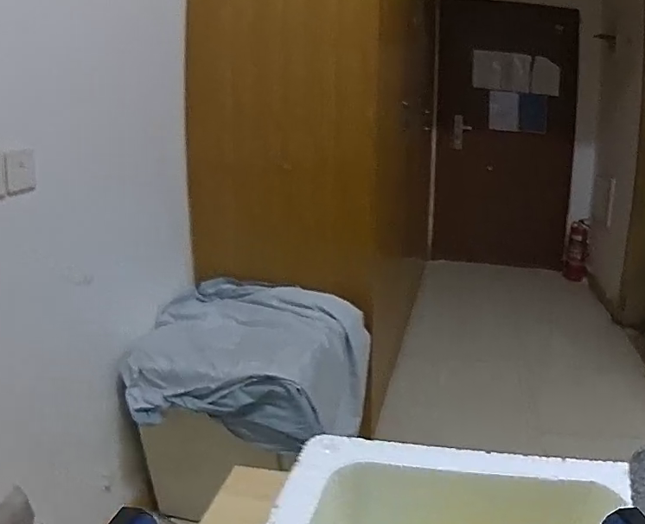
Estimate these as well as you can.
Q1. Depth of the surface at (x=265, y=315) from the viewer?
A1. Its depth is about 1.48 metres.

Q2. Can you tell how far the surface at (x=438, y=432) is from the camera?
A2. I'd estimate 1.80 metres.

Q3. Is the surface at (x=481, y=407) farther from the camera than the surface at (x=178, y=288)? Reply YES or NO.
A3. YES

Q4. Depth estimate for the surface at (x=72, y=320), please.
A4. Its depth is about 1.14 metres.

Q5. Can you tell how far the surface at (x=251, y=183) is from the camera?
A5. I'd estimate 1.60 metres.

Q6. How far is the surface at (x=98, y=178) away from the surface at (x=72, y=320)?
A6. 0.34 metres or so.

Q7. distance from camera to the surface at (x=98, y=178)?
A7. I'd say 1.21 metres.

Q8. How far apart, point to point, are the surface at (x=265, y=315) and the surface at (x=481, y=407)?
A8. Somewhere around 1.01 metres.

